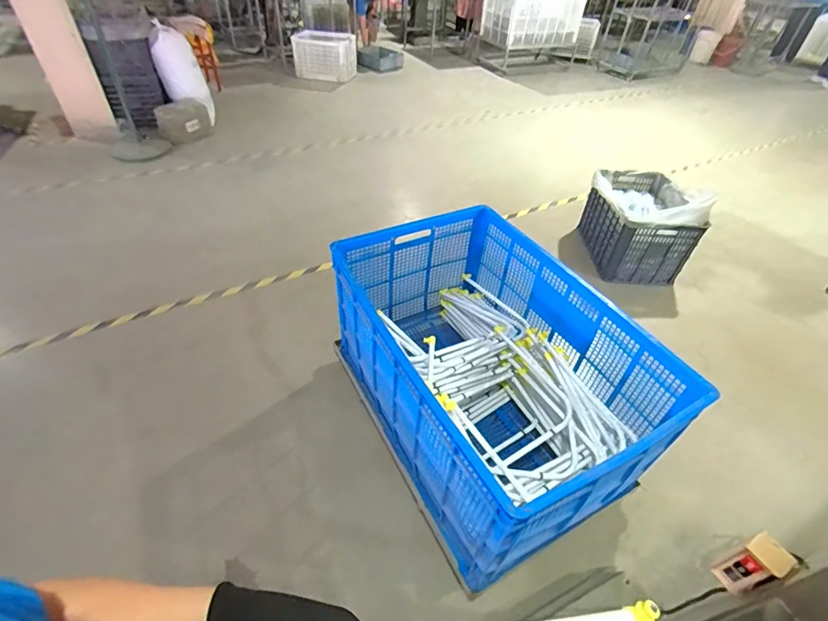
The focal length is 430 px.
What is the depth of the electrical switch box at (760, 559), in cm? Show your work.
Endpoints: (724, 588), (785, 548)
Real size ≈ 10.8 cm
Size in the image = √((785 - 724)² + (588 - 548)²) = 73 px
Distance from the camera = focal length · real size / size in the image = 430 · 10.8 / 73 = 63.6 cm
